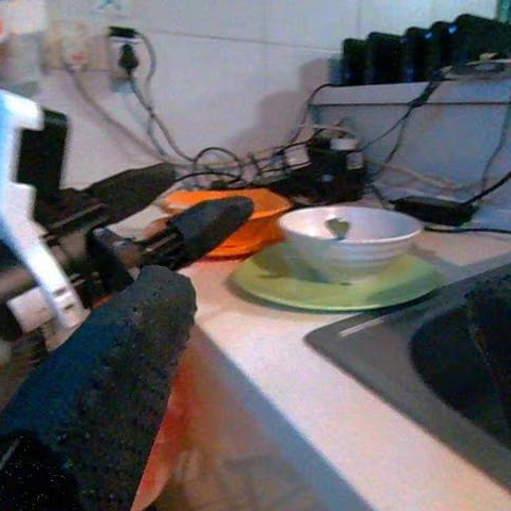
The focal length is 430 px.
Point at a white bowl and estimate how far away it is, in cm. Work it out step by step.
Position in the image: (364, 244)
Opposite edges: (291, 243), (410, 243)
Span in pixels = 410 - 291 = 119 px
True span ≈ 12.6 cm
Depth = focal length * true span / span in pixels = 430 * 12.6 / 119 = 45.5 cm
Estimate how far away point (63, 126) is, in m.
0.201
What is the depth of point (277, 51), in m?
0.967
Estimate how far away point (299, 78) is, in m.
1.014
